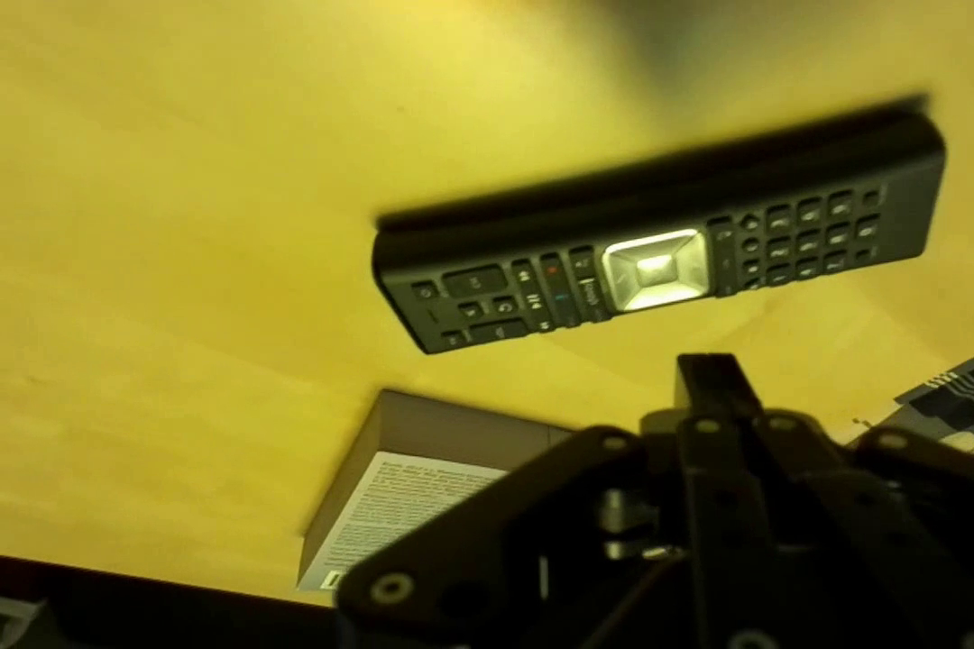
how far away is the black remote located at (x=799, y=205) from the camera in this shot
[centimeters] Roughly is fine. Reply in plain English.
The estimated depth of the black remote located at (x=799, y=205) from the camera is 21 cm.
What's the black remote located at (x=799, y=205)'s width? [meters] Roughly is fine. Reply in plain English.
The true width of the black remote located at (x=799, y=205) is 0.05 m.
